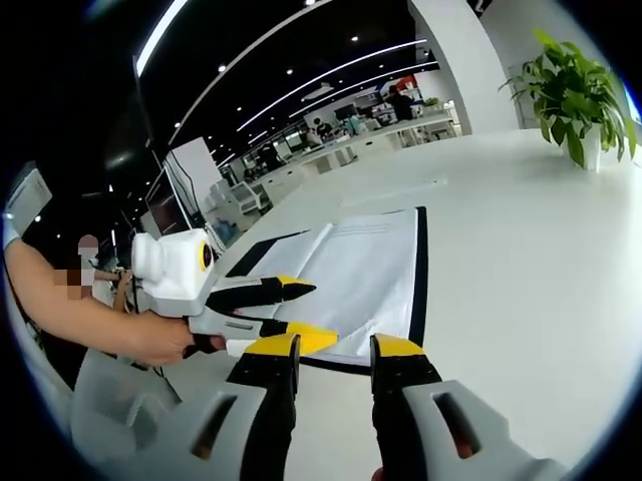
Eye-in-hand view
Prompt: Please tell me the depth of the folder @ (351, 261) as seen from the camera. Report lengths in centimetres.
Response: 32.0 centimetres

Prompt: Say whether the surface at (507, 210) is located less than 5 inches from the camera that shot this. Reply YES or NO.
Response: NO

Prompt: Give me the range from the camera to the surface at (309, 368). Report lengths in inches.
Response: 7.8 inches

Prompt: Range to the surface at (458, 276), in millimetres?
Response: 215 millimetres

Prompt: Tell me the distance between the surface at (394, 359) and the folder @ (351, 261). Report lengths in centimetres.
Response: 24.3 centimetres

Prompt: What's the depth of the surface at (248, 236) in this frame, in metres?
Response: 0.744 metres

